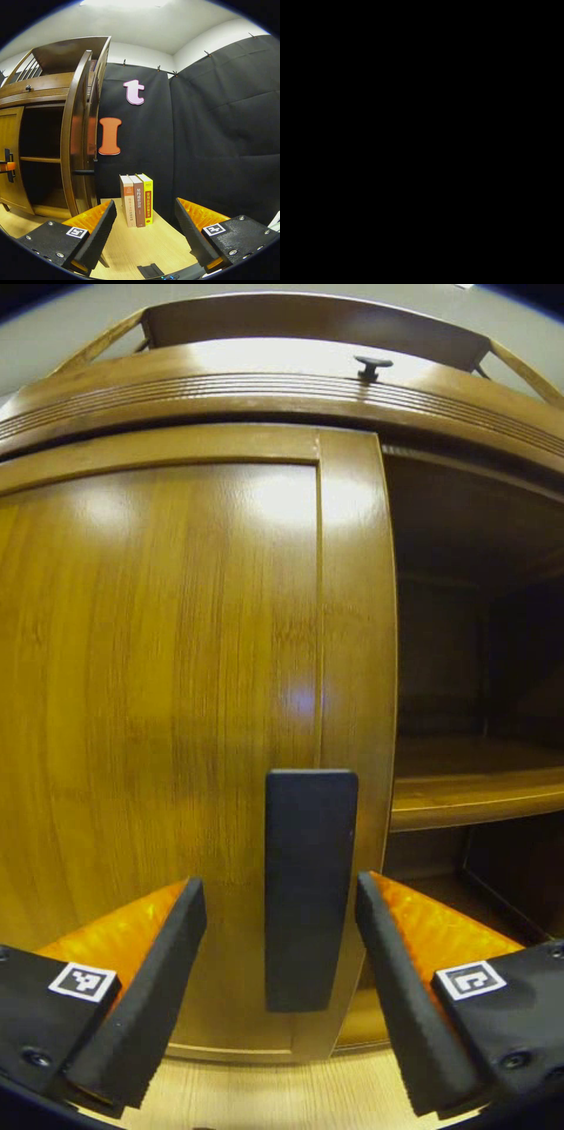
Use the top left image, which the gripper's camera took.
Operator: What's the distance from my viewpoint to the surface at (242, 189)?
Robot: ~20.8 inches.
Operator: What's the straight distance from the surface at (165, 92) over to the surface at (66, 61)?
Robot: ~43.0 inches.
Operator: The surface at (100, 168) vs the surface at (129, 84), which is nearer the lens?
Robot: The surface at (100, 168).
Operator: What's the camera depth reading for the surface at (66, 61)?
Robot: ~26.5 inches.
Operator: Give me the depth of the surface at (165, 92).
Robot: ~51.6 inches.
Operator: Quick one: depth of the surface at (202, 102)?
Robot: ~37.9 inches.
